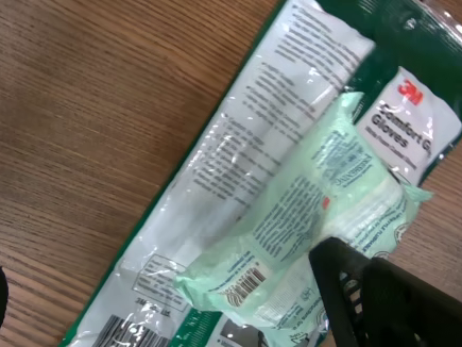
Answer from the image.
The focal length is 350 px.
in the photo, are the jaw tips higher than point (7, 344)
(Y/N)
Y
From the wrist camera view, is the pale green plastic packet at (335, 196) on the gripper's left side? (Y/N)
N
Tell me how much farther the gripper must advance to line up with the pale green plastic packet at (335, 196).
~6.6 centimetres
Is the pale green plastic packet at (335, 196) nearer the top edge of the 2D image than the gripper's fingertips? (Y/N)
Y
